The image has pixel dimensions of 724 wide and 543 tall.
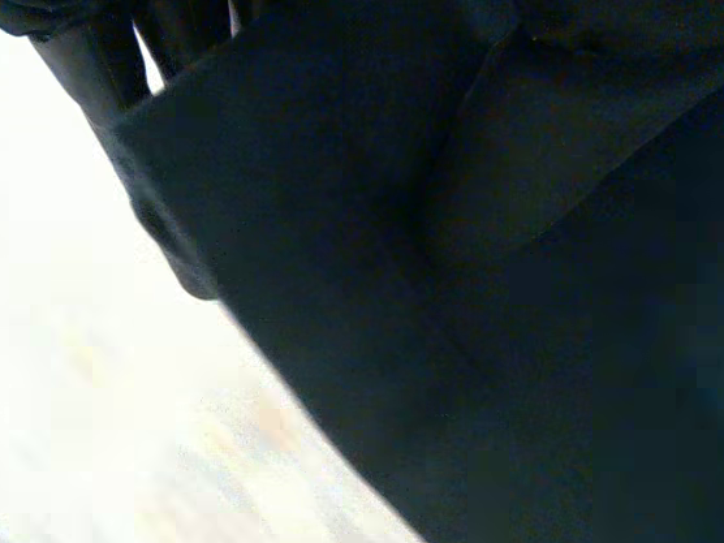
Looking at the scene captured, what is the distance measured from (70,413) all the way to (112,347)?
79 millimetres

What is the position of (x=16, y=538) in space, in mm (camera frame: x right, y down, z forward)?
(-342, 264, 481)

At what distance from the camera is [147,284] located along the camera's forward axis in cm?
55.0

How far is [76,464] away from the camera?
499mm

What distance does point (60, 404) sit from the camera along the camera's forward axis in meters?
0.517

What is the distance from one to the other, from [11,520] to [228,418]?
0.239 m

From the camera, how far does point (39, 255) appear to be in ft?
1.830

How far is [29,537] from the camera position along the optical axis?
48.0 centimetres

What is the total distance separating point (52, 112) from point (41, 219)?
139 mm

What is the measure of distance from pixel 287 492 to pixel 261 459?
4.1cm

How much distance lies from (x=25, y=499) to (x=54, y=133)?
41.0 cm

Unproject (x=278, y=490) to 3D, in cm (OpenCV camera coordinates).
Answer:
(-8.2, 21.3, 48.7)

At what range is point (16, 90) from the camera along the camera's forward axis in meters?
0.614

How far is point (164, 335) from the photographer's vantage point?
53.5cm

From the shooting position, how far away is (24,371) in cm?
52.9

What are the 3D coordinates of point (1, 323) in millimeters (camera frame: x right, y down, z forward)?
(-397, 57, 544)

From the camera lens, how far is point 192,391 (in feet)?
1.698

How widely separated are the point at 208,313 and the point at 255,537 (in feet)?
0.749
